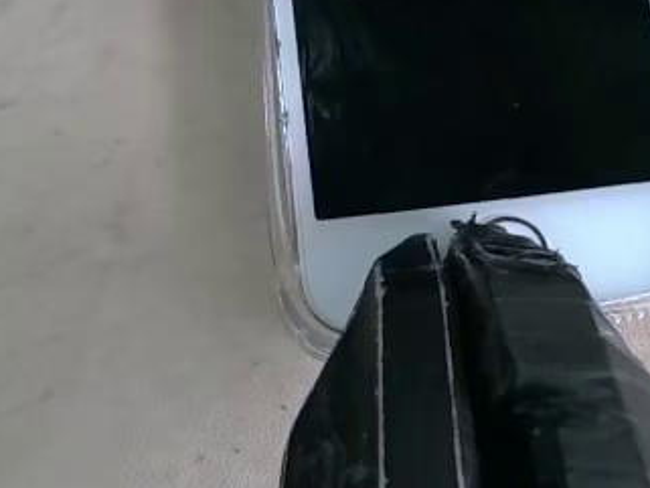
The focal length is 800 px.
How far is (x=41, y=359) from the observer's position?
0.353ft

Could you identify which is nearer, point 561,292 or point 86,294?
point 561,292

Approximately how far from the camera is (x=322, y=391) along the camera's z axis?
2.64 inches

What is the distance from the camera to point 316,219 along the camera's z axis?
0.10m

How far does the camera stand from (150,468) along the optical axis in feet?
0.34

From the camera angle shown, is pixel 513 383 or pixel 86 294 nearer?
pixel 513 383

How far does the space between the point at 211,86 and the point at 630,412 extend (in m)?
0.07

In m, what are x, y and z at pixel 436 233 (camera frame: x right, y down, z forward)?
(0.014, -0.001, 0.097)

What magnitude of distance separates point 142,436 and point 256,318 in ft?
0.07

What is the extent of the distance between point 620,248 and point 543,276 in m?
0.02

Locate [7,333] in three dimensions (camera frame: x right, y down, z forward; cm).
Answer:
(-4.2, 1.2, 10.9)

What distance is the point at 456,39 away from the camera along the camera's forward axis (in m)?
0.10

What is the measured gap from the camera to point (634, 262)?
9.5 centimetres

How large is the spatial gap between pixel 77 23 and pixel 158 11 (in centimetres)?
1.2

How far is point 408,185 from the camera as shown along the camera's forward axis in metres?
0.10

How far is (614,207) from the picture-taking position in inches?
3.80

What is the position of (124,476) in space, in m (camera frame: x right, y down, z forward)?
(-0.025, 0.030, 0.105)

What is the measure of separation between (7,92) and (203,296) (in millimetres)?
41

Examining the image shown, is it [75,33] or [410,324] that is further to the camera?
[75,33]

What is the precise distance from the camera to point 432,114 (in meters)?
0.10

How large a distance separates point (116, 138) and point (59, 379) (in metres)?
0.03
